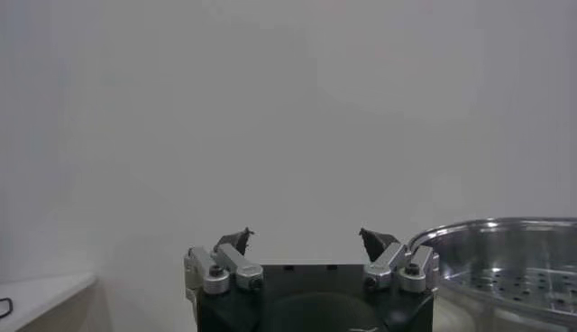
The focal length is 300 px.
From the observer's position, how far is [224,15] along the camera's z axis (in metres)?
0.594

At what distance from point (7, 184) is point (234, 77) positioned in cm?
53.4

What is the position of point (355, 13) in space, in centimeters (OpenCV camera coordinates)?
(13.2, -30.8, 59.4)

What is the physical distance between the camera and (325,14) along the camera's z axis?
0.594 metres

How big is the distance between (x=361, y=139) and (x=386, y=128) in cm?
5.7

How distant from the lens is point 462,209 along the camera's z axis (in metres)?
0.627

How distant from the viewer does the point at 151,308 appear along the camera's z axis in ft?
2.103

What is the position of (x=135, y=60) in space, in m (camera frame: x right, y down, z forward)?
(-0.314, -0.216, 0.599)

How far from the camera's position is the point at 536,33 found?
58.9 centimetres

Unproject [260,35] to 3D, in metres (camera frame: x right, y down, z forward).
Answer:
(-0.060, -0.265, 0.597)

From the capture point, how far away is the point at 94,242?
629 mm

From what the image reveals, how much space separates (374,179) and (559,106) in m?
0.400

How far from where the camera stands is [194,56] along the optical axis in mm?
599

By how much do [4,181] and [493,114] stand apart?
40.79 inches

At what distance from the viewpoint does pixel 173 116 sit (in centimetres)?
60.8

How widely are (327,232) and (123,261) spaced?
0.441 m

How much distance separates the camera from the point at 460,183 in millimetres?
620

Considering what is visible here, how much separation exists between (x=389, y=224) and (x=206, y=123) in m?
0.438
